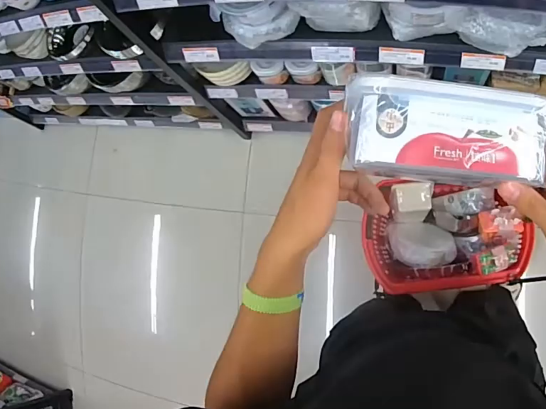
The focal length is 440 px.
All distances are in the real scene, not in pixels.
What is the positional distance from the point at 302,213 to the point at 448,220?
95.2 centimetres

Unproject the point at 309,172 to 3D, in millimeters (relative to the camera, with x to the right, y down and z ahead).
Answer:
(32, -28, 377)

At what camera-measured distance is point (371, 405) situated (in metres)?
0.39

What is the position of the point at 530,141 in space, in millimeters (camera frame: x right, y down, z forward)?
(197, -47, 292)

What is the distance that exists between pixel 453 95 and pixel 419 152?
2.05 inches

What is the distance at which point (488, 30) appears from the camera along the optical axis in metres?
0.70

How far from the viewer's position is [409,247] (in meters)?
1.14

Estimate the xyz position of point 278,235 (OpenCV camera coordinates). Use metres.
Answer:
(0.005, 0.027, 0.389)

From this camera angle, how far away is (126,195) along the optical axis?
6.185 feet

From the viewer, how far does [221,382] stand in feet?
1.39

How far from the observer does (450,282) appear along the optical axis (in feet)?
3.83

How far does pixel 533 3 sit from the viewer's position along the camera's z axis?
0.56 metres

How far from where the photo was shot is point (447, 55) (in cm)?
82.2

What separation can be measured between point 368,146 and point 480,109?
3.64 inches

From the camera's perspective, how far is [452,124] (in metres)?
0.31
